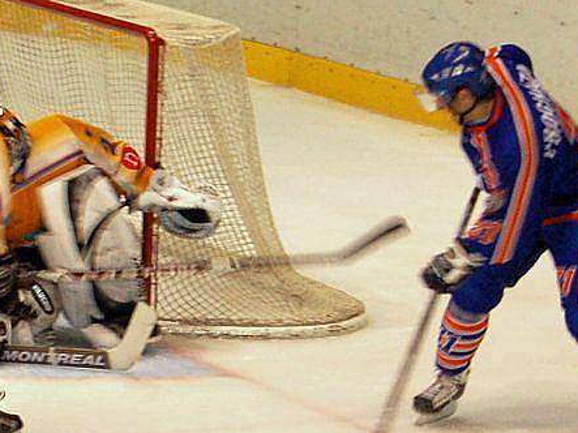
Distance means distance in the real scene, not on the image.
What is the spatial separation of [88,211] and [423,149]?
6.24 metres

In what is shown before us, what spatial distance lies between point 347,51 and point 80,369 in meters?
8.30

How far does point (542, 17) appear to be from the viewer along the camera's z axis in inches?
684

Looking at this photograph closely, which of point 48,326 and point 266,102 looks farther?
point 266,102

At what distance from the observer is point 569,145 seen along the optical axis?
990cm

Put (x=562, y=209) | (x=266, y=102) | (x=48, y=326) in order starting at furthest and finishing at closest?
(x=266, y=102), (x=48, y=326), (x=562, y=209)

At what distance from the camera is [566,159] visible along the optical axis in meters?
9.91

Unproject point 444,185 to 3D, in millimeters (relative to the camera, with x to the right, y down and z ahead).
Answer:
(656, -130, 16517)

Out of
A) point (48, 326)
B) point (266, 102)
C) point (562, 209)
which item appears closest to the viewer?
point (562, 209)

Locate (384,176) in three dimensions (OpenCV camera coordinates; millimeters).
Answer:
(409, -171, 16798)

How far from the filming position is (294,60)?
2022 centimetres

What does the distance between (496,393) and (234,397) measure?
80 cm

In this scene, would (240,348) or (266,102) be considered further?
(266,102)

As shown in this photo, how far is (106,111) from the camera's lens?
43.8ft

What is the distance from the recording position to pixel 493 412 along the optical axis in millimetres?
10977

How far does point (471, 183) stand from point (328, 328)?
438 cm

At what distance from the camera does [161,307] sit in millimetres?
12405

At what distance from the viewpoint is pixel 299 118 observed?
62.2 ft

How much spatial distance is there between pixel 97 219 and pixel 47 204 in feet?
0.65

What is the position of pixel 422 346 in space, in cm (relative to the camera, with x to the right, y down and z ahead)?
(42, 41, 1223)

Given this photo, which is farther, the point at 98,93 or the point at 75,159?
the point at 98,93

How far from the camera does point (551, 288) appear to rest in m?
13.6

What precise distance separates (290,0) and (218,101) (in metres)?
7.71
